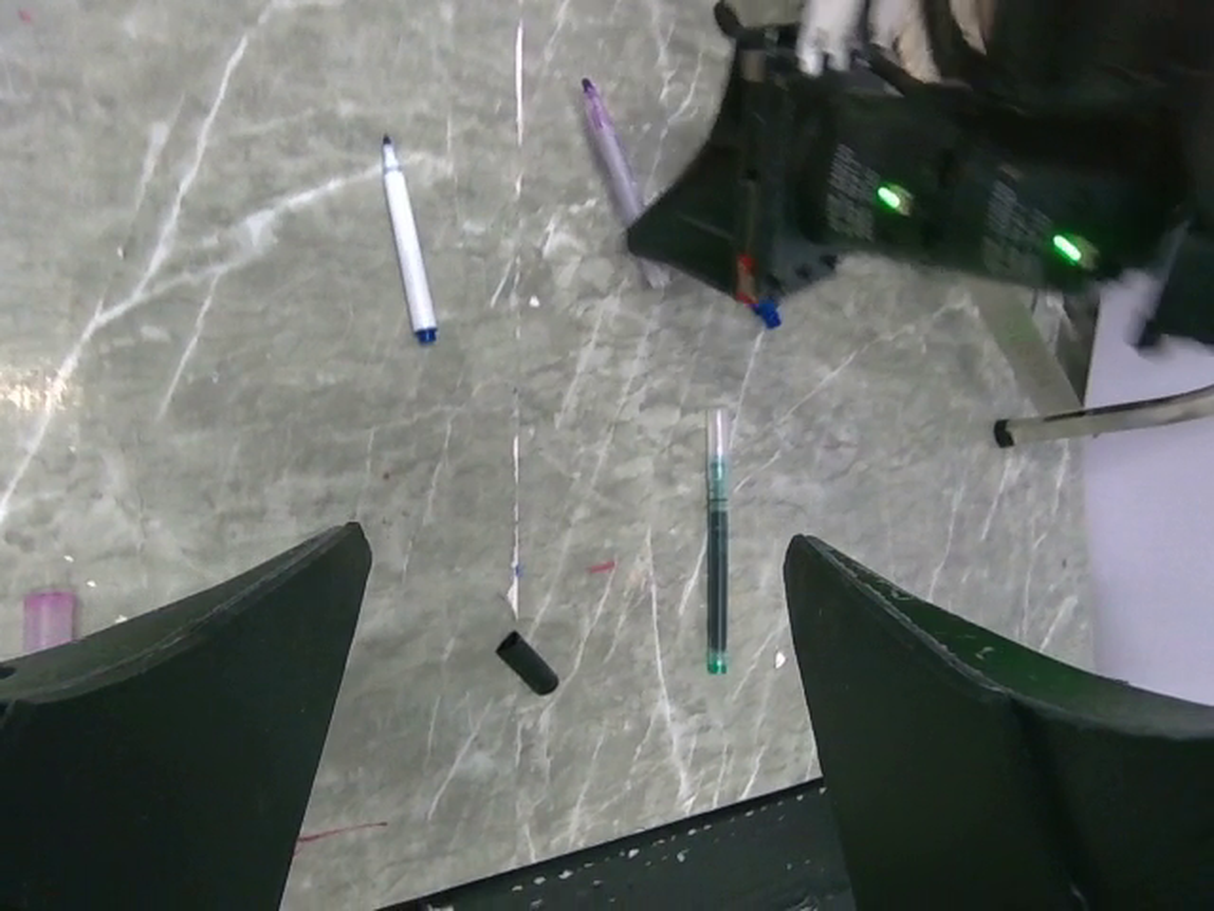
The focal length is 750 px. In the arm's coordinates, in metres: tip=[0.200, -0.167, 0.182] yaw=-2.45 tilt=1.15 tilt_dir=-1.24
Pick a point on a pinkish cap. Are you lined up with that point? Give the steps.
Pinkish cap: at (42, 615)
Where the gripper would land if lowered vertically: (317, 552)
Gap right in the image ~ -0.083 m
Gap up in the image ~ -0.021 m
Image right, in the arm's axes = (cos(yaw), sin(yaw)) = (cos(-2.45), sin(-2.45)) = (-0.770, -0.638)
Image up, in the arm's axes = (-sin(yaw), cos(yaw)) = (0.638, -0.770)
Move = gap right * image right + gap up * image up = -0.083 * (-0.770, -0.638) + (-0.021) * (0.638, -0.770) = (0.051, 0.069) m
Goal = tip + move = (0.200, -0.167) + (0.051, 0.069) = (0.251, -0.098) m
Length of the move = sqrt(0.051**2 + 0.069**2) = 0.086 m
Lined up (within 0.02 m)? 0.086 >= 0.02, so no
